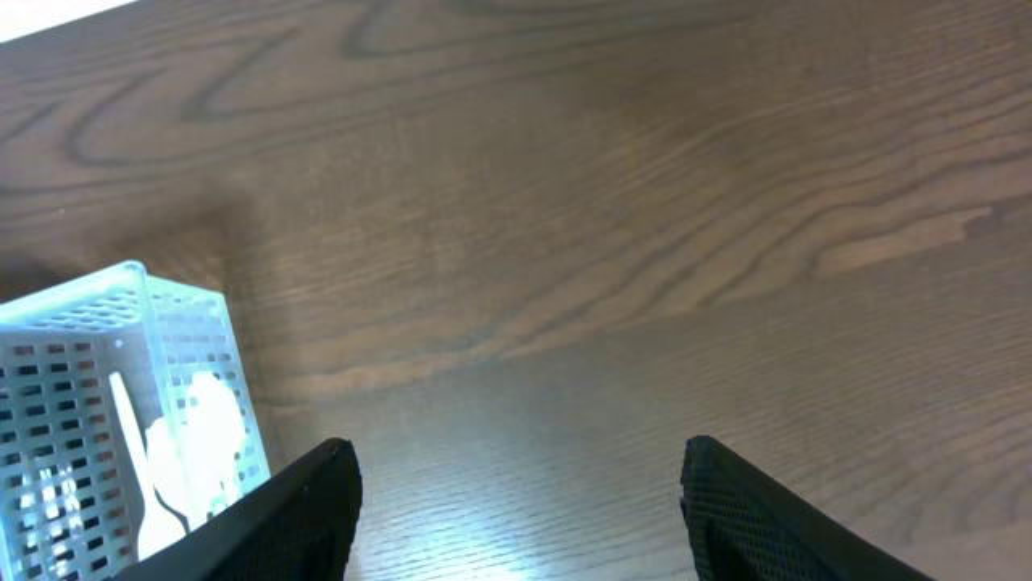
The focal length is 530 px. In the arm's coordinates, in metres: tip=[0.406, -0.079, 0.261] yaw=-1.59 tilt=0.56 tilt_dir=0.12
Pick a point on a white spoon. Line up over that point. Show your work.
White spoon: at (158, 526)
Where the gripper would land: (547, 386)
Error right in the image ~ -0.278 m
Error up in the image ~ -0.102 m
Image right, in the arm's axes = (cos(yaw), sin(yaw)) = (cos(-1.59), sin(-1.59)) = (-0.019, -1.000)
Image up, in the arm's axes = (-sin(yaw), cos(yaw)) = (1.000, -0.019)
Move = error right * image right + error up * image up = -0.278 * (-0.019, -1.000) + (-0.102) * (1.000, -0.019) = (-0.097, 0.280) m
Target = tip + move = (0.406, -0.079) + (-0.097, 0.280) = (0.309, 0.201) m
Length of the move = sqrt((-0.097)**2 + 0.280**2) = 0.296 m
Lined up already (within 0.02 m)? 0.296 >= 0.02, so no
